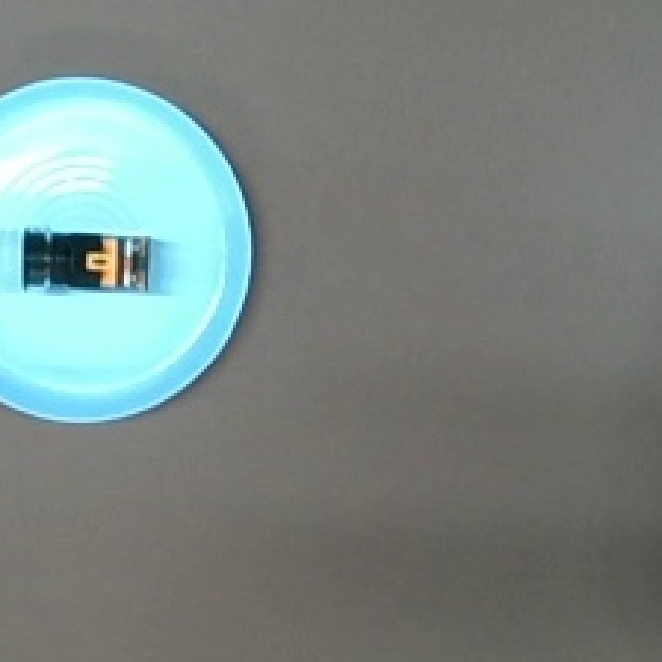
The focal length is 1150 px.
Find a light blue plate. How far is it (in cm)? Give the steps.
Pixel: (66, 155)
Opposite edges: (79, 78), (79, 421)
Apparent size = 421 - 78 = 343 px
True size ~ 18.6 cm
Depth = focal length * true size / apparent size = 1150 * 18.6 / 343 = 62.4 cm
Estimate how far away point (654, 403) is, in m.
0.644
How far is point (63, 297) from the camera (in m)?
0.633
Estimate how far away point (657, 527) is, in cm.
65.3
